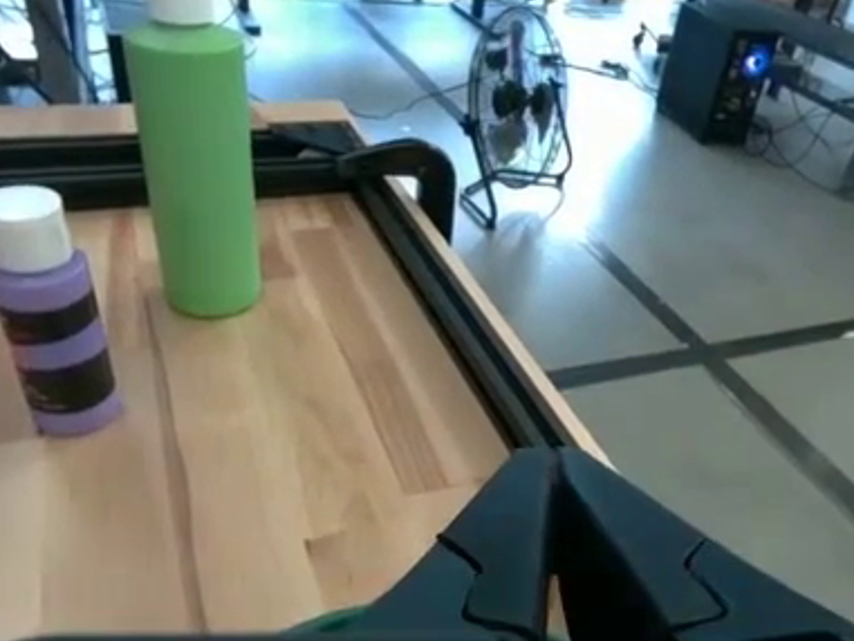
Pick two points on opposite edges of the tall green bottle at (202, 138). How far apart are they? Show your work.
Physical size ≈ 4.9 cm
Edge pixels: (140, 147), (249, 132)
Size in the image = √((249 − 140)² + (147 − 132)²) = 110 px
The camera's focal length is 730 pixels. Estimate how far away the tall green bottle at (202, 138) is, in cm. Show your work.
Depth = focal length × physical size / size in the image = 730 × 4.9 / 110 = 32.5 cm
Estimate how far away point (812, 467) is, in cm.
163.2
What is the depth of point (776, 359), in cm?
195.4
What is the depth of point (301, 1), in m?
4.130
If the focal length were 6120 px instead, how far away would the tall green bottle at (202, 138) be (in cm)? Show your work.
Depth = focal length × physical size / size in the image = 6120 × 4.9 / 110 = 272.6 cm
